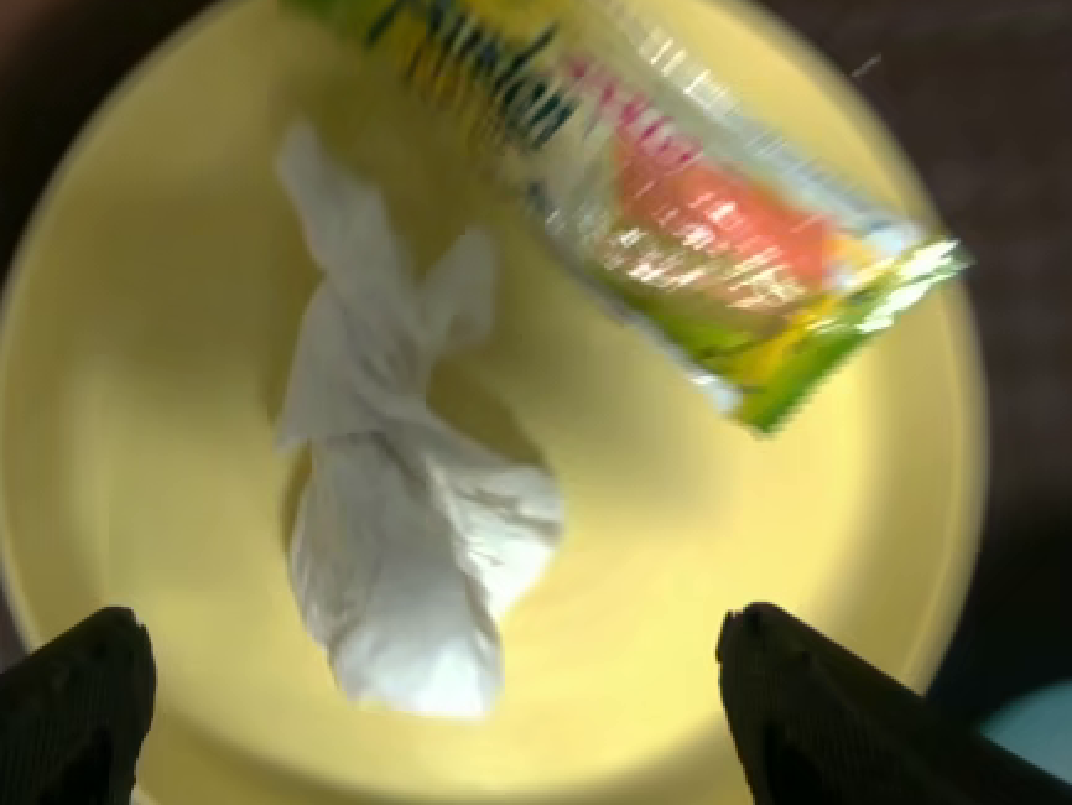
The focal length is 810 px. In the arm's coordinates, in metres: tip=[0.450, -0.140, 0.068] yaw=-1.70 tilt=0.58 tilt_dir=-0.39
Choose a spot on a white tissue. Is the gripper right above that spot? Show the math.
White tissue: pixel (429, 526)
Going straight down, the gripper lands at: (374, 573)
Error right in the picture ≈ 0.011 m
Error up in the picture ≈ 0.008 m
Picture right, in the arm's axes = (cos(yaw), sin(yaw)) = (cos(-1.70), sin(-1.70)) = (-0.129, -0.992)
Picture up, in the arm's axes = (-sin(yaw), cos(yaw)) = (0.992, -0.129)
Move = error right · picture right + error up · picture up = 0.011 · (-0.129, -0.992) + 0.008 · (0.992, -0.129) = (0.007, -0.012) m
Target = tip + move = (0.450, -0.140) + (0.007, -0.012) = (0.457, -0.152) m
Length of the move = √(0.007² + (-0.012)²) = 0.014 m
Lined up (within 0.02 m)? 0.014 < 0.02, so yes
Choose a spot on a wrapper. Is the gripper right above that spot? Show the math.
Wrapper: pixel (753, 261)
Going straight down, the gripper lands at: (374, 573)
Error right in the picture ≈ 0.074 m
Error up in the picture ≈ 0.062 m
Picture right, in the arm's axes = (cos(yaw), sin(yaw)) = (cos(-1.70), sin(-1.70)) = (-0.129, -0.992)
Picture up, in the arm's axes = (-sin(yaw), cos(yaw)) = (0.992, -0.129)
Move = error right · picture right + error up · picture up = 0.074 · (-0.129, -0.992) + 0.062 · (0.992, -0.129) = (0.052, -0.081) m
Target = tip + move = (0.450, -0.140) + (0.052, -0.081) = (0.502, -0.221) m
Length of the move = √(0.052² + (-0.081)²) = 0.096 m
Lined up (within 0.02 m)? 0.096 ≥ 0.02, so no
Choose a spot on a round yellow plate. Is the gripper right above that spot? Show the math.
Round yellow plate: pixel (818, 521)
Going straight down, the gripper lands at: (374, 573)
Error right in the picture ≈ 0.095 m
Error up in the picture ≈ 0.009 m
Picture right, in the arm's axes = (cos(yaw), sin(yaw)) = (cos(-1.70), sin(-1.70)) = (-0.129, -0.992)
Picture up, in the arm's axes = (-sin(yaw), cos(yaw)) = (0.992, -0.129)
Move = error right · picture right + error up · picture up = 0.095 · (-0.129, -0.992) + 0.009 · (0.992, -0.129) = (-0.003, -0.095) m
Target = tip + move = (0.450, -0.140) + (-0.003, -0.095) = (0.447, -0.235) m
Length of the move = √((-0.003)² + (-0.095)²) = 0.095 m
Lined up (within 0.02 m)? 0.095 ≥ 0.02, so no
